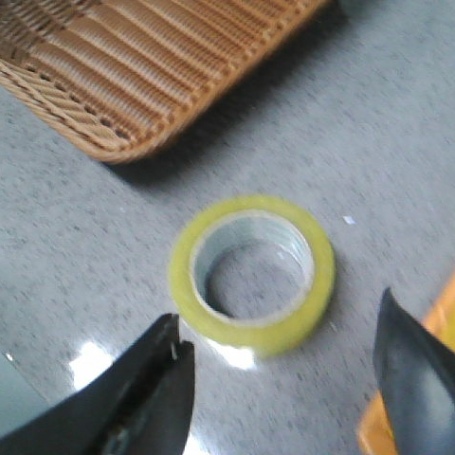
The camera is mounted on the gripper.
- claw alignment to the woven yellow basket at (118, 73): Left by 146 millimetres, up by 43 millimetres.
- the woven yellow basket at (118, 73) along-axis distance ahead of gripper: 349 millimetres.
